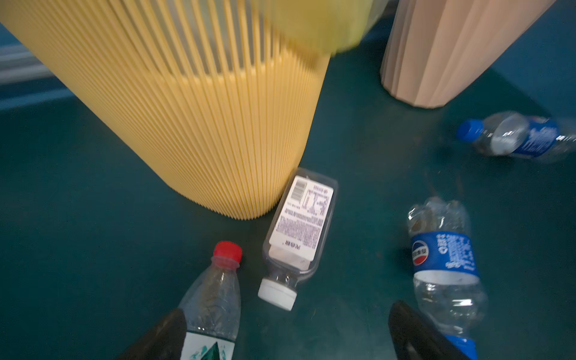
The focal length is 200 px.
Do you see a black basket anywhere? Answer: No.
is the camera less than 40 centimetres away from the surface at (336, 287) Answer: Yes.
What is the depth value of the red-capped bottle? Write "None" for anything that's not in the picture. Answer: 19.2 centimetres.
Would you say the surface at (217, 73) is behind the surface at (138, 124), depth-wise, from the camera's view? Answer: No.
